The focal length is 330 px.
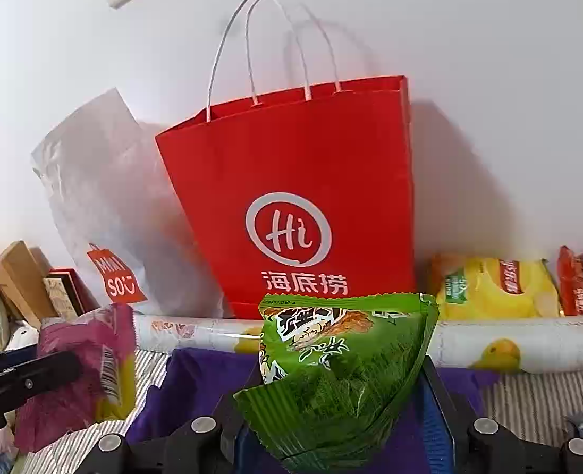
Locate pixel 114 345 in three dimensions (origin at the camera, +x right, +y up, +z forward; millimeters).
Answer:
(-112, -61, 173)

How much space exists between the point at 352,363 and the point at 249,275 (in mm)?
286

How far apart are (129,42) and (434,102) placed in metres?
0.412

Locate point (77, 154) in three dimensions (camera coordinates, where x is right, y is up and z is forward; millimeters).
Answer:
(-230, 94, 288)

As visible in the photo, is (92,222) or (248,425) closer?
(248,425)

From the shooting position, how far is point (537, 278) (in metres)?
0.305

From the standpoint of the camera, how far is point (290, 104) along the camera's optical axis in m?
0.239

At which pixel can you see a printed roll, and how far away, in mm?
[551,343], 223 mm

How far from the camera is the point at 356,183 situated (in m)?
0.257

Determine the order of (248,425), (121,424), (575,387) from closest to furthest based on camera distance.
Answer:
(248,425) → (575,387) → (121,424)

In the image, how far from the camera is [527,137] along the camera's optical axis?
0.289 m

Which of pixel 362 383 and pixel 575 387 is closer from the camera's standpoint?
pixel 362 383

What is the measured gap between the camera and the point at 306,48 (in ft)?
1.056

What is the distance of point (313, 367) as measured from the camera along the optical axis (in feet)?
0.262

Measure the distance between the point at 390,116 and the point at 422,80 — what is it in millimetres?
133

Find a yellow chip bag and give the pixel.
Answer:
[493,287]

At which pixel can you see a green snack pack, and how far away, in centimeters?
(339, 386), 7.7 centimeters

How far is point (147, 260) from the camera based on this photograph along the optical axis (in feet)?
1.193

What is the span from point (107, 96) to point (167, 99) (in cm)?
10.4

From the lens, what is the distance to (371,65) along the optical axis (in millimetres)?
313

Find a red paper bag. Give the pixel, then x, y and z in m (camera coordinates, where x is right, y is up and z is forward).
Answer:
(307, 194), at (0.013, 0.036, 0.276)
